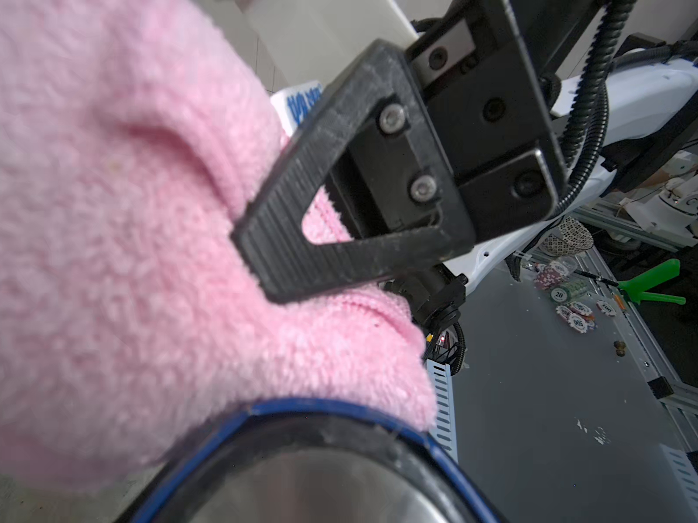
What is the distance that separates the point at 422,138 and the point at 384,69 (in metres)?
0.019

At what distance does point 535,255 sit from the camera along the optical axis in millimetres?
785

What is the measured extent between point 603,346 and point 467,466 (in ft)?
1.460

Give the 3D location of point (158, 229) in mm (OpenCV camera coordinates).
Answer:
(-30, -5, 43)

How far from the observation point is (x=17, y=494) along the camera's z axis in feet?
0.745

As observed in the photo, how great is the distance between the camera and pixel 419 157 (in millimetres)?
83

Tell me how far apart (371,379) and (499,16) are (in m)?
0.088

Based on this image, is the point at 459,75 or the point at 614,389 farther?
the point at 614,389

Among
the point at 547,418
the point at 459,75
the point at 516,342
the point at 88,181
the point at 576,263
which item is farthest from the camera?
the point at 576,263

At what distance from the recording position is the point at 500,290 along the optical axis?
64.5 centimetres

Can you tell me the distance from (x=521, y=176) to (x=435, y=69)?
0.037m

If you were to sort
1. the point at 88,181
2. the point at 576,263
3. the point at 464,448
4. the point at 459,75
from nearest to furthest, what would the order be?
1. the point at 88,181
2. the point at 459,75
3. the point at 464,448
4. the point at 576,263

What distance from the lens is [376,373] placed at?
2.55 inches

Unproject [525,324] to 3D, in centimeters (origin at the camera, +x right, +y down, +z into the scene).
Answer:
(33.2, 11.5, 60.3)

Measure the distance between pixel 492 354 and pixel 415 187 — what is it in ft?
1.692

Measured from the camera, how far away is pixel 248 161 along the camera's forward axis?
5.3 cm

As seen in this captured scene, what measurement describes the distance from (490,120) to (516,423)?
0.491 metres

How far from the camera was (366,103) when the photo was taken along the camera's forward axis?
7.4 cm

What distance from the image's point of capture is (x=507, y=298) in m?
0.638

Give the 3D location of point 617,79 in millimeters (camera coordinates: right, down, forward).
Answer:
(206, -132, 264)

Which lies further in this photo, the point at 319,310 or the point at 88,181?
the point at 319,310

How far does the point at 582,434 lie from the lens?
483 mm

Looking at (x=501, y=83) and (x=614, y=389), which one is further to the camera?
(x=614, y=389)
